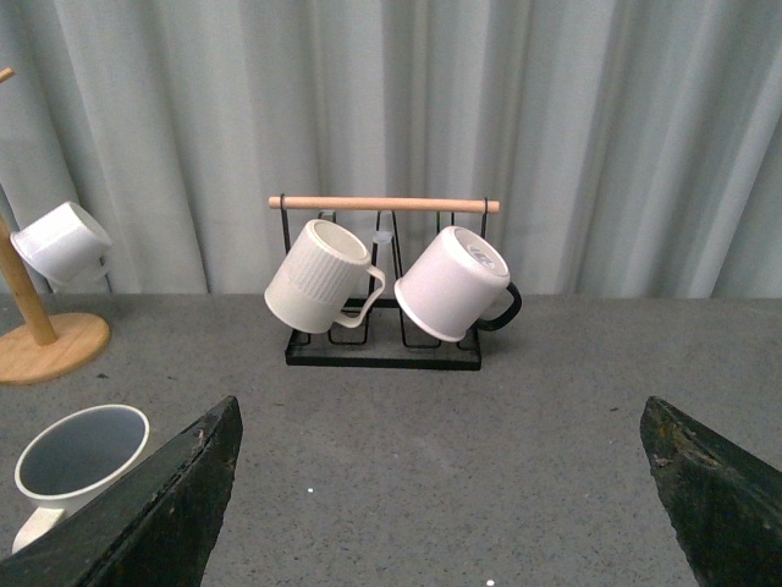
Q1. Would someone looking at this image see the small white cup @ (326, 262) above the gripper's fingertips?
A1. yes

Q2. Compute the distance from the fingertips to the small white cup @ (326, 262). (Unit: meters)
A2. 0.386 m

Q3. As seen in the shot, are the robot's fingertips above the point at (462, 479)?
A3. yes

